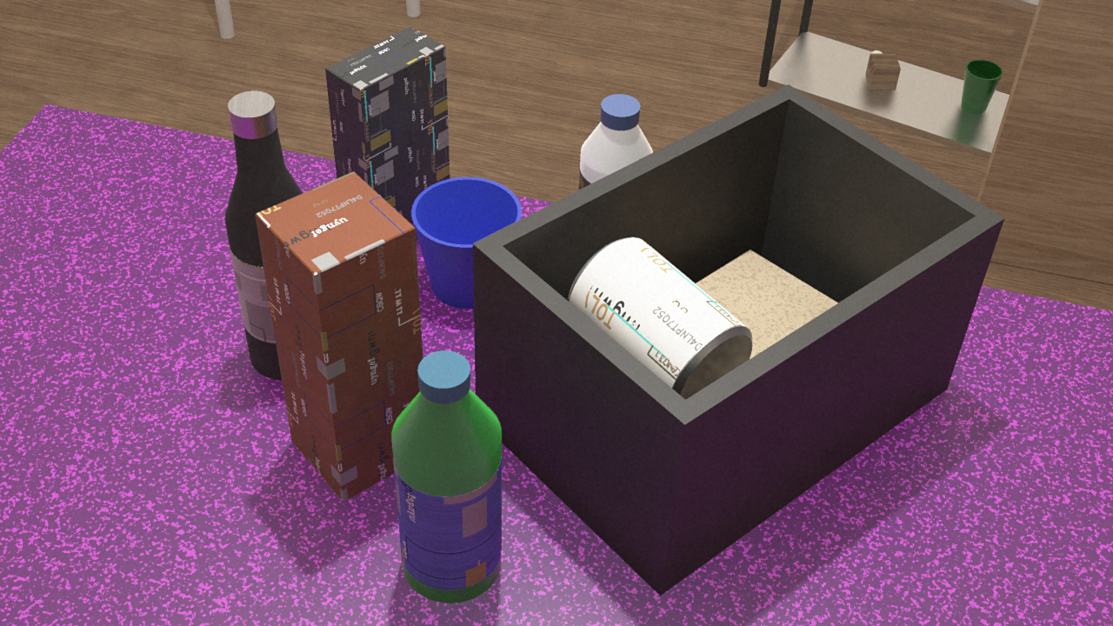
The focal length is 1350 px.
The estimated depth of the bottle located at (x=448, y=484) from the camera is 79.6 cm.
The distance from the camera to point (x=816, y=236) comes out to 105.2 cm.
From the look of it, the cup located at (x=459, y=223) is 109.9 cm from the camera.
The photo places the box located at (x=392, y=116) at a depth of 103.5 cm.
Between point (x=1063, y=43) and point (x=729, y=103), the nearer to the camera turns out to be point (x=1063, y=43).
